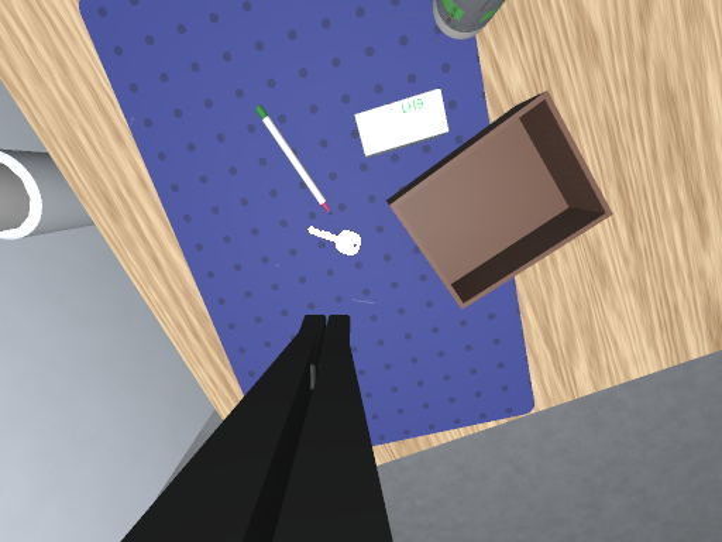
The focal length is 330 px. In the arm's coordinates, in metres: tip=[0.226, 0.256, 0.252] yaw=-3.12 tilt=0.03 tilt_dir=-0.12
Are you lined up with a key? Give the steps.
Key: at (340, 240)
Spot straight below the gripper: (354, 225)
Gap right in the image ≈ -0.015 m
Gap up in the image ≈ -0.016 m
Image right, in the arm's axes = (cos(yaw), sin(yaw)) = (cos(-3.12), sin(-3.12)) = (-1.000, -0.022)
Image up, in the arm's axes = (-sin(yaw), cos(yaw)) = (0.022, -1.000)
Move = gap right × image right + gap up × image up = -0.015 × (-1.000, -0.022) + (-0.016) × (0.022, -1.000) = (0.015, 0.016) m
Goal = tip + move = (0.226, 0.256) + (0.015, 0.016) = (0.241, 0.272) m
Length of the move = √(0.015² + 0.016²) = 0.022 m
Lined up (within 0.02 m)? 0.022 ≥ 0.02, so no
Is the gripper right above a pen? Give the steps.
Pen: at (292, 157)
Spot straight below the gripper: (354, 225)
Gap right in the image ≈ -0.063 m
Gap up in the image ≈ 0.067 m
Image right, in the arm's axes = (cos(yaw), sin(yaw)) = (cos(-3.12), sin(-3.12)) = (-1.000, -0.022)
Image up, in the arm's axes = (-sin(yaw), cos(yaw)) = (0.022, -1.000)
Move = gap right × image right + gap up × image up = -0.063 × (-1.000, -0.022) + 0.067 × (0.022, -1.000) = (0.064, -0.066) m
Goal = tip + move = (0.226, 0.256) + (0.064, -0.066) = (0.290, 0.190) m
Length of the move = √(0.064² + (-0.066)²) = 0.092 m
Lined up (within 0.02 m)? 0.092 ≥ 0.02, so no
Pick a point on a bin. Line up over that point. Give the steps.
Bin: at (501, 201)
Spot straight below the gripper: (354, 225)
Gap right in the image ≈ 0.150 m
Gap up in the image ≈ 0.029 m
Image right, in the arm's axes = (cos(yaw), sin(yaw)) = (cos(-3.12), sin(-3.12)) = (-1.000, -0.022)
Image up, in the arm's axes = (-sin(yaw), cos(yaw)) = (0.022, -1.000)
Move = gap right × image right + gap up × image up = 0.150 × (-1.000, -0.022) + 0.029 × (0.022, -1.000) = (-0.149, -0.032) m
Goal = tip + move = (0.226, 0.256) + (-0.149, -0.032) = (0.077, 0.224) m
Length of the move = √((-0.149)² + (-0.032)²) = 0.152 m
Already lined up (within 0.02 m)? 0.152 ≥ 0.02, so no
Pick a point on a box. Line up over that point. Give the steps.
Box: at (402, 123)
Spot straight below the gripper: (354, 225)
Gap right in the image ≈ 0.041 m
Gap up in the image ≈ 0.094 m
Image right, in the arm's axes = (cos(yaw), sin(yaw)) = (cos(-3.12), sin(-3.12)) = (-1.000, -0.022)
Image up, in the arm's axes = (-sin(yaw), cos(yaw)) = (0.022, -1.000)
Move = gap right × image right + gap up × image up = 0.041 × (-1.000, -0.022) + 0.094 × (0.022, -1.000) = (-0.039, -0.095) m
Goal = tip + move = (0.226, 0.256) + (-0.039, -0.095) = (0.187, 0.161) m
Length of the move = √((-0.039)² + (-0.095)²) = 0.103 m
Already lined up (within 0.02 m)? 0.103 ≥ 0.02, so no
